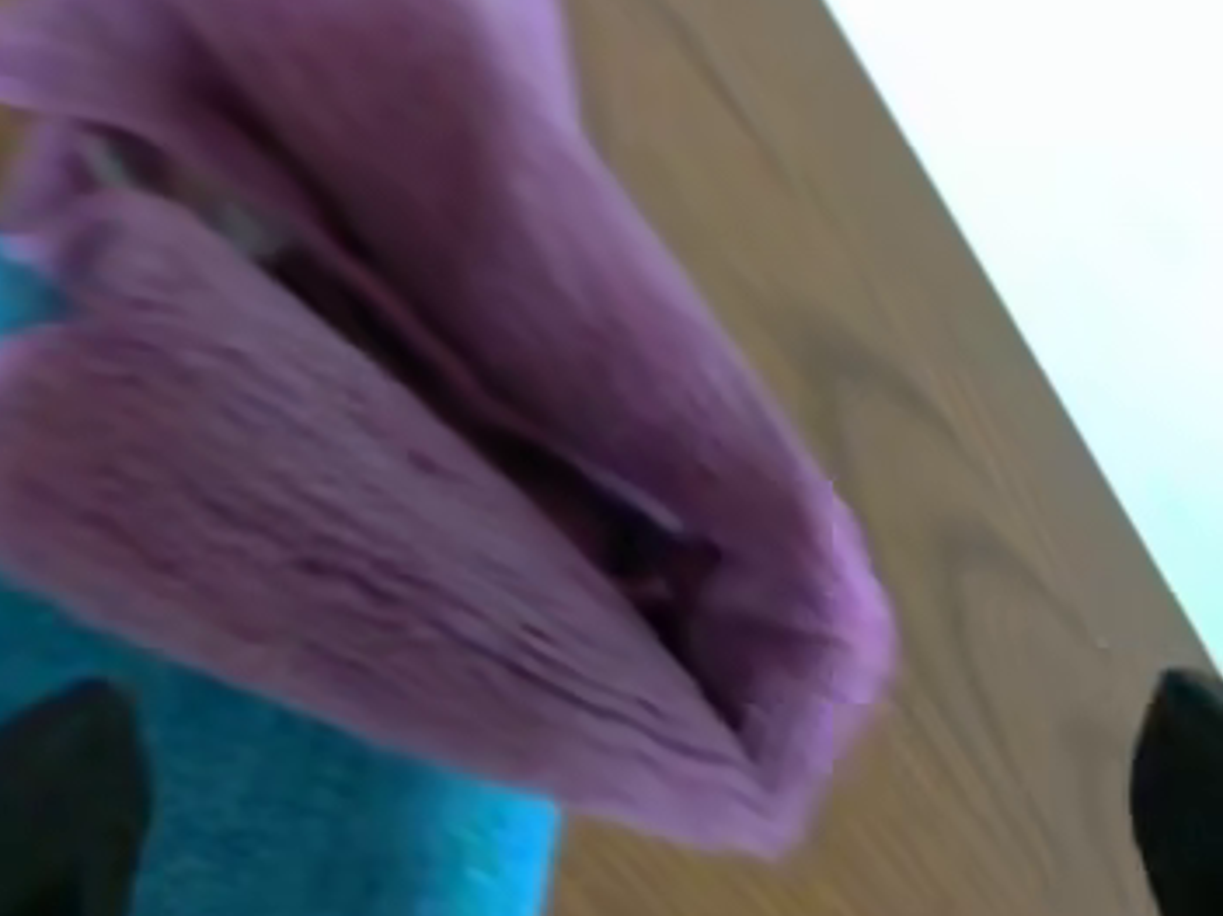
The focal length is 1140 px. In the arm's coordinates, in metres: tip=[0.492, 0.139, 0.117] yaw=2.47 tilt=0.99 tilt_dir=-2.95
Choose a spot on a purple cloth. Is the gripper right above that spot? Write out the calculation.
Purple cloth: pixel (388, 461)
Spot straight below the gripper: (294, 691)
Gap right in the picture ≈ 0.008 m
Gap up in the picture ≈ 0.027 m
Picture right, in the arm's axes = (cos(yaw), sin(yaw)) = (cos(2.47), sin(2.47)) = (-0.783, 0.622)
Picture up, in the arm's axes = (-sin(yaw), cos(yaw)) = (-0.622, -0.783)
Move = gap right × picture right + gap up × picture up = 0.008 × (-0.783, 0.622) + 0.027 × (-0.622, -0.783) = (-0.023, -0.016) m
Target = tip + move = (0.492, 0.139) + (-0.023, -0.016) = (0.469, 0.123) m
Length of the move = √((-0.023)² + (-0.016)²) = 0.028 m
Lined up (within 0.02 m)? 0.028 ≥ 0.02, so no
